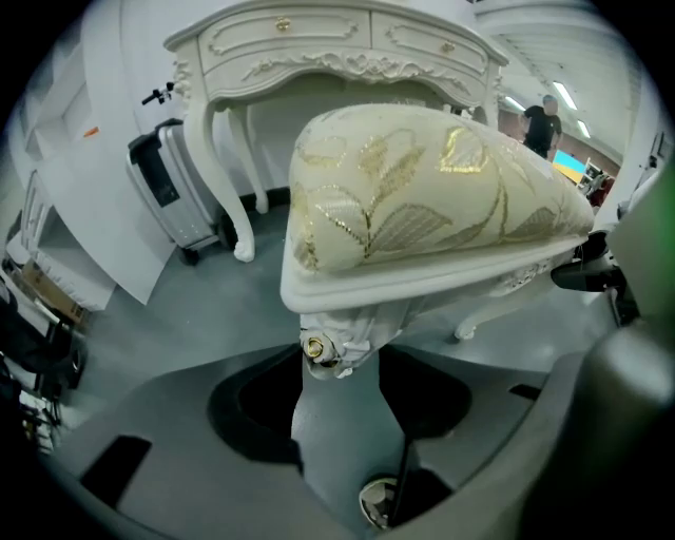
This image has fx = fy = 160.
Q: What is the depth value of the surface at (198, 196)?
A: approximately 41.8 centimetres
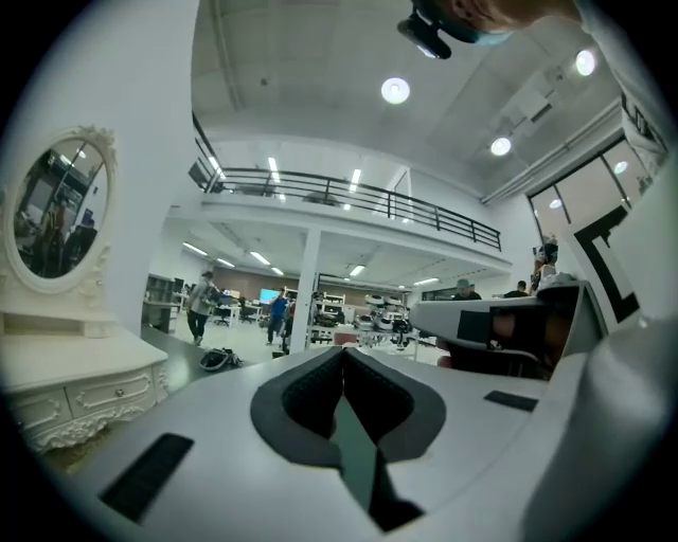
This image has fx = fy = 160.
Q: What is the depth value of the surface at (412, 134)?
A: approximately 306.9 centimetres
